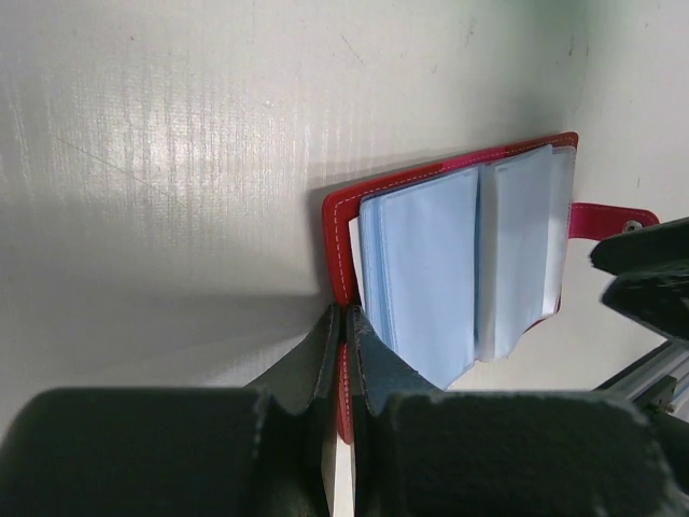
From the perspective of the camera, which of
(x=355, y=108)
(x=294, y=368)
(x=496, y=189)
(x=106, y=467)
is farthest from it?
(x=496, y=189)

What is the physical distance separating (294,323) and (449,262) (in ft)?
0.226

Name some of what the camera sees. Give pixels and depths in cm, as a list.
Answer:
- card holder [425,259]: 16.4 cm

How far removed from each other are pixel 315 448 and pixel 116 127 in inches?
3.46

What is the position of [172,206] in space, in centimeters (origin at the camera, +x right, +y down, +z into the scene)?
(-4.7, -1.4, 11.1)

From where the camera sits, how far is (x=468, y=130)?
0.175 metres

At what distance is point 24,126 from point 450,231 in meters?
0.135

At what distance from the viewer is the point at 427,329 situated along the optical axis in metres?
0.174

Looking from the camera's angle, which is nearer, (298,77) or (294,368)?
(294,368)

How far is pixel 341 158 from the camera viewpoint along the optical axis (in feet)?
0.461

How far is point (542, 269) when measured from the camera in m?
0.218

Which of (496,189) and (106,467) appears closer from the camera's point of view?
(106,467)

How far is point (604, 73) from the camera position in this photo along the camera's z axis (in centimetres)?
23.3

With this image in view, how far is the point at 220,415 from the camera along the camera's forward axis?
0.109 ft

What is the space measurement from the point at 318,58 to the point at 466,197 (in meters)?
0.080

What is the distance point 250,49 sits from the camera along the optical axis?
0.371 feet

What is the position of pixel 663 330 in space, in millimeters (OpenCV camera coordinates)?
(102, 24, 142)

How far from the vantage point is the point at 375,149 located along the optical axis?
148 millimetres
